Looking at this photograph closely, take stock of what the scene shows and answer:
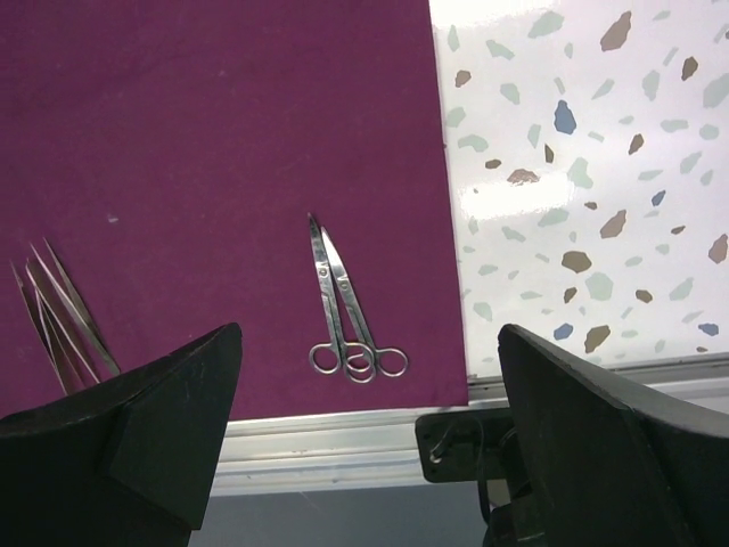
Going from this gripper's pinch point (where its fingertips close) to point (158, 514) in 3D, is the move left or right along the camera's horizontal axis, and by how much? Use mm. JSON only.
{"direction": "left", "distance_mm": 43}

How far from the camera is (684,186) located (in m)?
0.292

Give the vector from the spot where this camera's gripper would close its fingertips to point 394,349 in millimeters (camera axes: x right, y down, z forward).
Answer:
(18, 37, 209)

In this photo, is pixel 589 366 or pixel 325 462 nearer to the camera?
pixel 589 366

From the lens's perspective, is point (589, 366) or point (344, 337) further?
point (344, 337)

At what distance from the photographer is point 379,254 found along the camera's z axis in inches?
12.96

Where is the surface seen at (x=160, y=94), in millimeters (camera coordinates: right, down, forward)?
(-144, -126, 299)

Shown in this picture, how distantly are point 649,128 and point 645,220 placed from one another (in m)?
0.061

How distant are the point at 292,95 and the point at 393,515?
15.09 inches

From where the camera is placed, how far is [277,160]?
30.9 cm

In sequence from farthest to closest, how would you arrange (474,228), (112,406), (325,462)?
1. (325,462)
2. (474,228)
3. (112,406)

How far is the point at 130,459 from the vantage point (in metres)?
0.081

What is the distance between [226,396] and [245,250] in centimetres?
21.9

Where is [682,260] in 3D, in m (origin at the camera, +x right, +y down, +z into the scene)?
(0.217, -0.014, 0.311)

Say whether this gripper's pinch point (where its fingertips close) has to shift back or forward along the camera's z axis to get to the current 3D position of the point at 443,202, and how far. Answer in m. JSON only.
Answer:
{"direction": "forward", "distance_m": 0.160}

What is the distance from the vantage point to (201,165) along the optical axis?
31.6 centimetres

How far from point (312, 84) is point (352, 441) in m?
0.296

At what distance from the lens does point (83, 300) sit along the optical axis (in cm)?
37.0

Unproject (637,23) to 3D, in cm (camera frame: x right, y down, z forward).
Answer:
(15.4, -15.0, 25.9)

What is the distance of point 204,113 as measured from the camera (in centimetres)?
30.1

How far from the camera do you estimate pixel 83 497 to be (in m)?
0.069

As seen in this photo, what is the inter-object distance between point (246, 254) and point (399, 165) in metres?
0.132

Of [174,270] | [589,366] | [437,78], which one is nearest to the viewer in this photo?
[589,366]

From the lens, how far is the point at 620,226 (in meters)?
0.306

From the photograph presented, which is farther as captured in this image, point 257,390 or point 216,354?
point 257,390

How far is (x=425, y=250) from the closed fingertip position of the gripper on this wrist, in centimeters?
18.4

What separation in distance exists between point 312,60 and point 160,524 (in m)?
0.269
